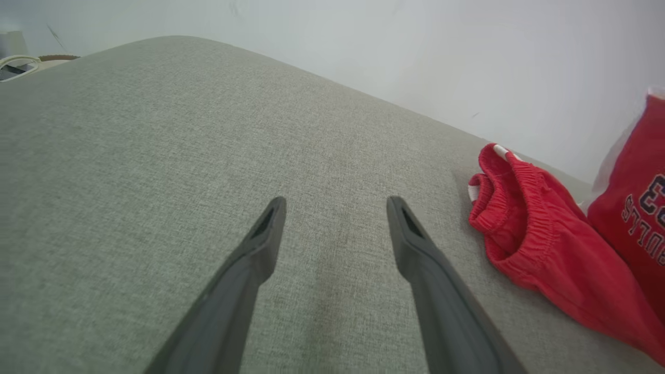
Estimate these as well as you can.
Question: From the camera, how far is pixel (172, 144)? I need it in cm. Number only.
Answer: 17.5

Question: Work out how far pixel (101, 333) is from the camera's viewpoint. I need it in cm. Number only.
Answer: 10.2

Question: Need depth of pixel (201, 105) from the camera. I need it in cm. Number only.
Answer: 21.5

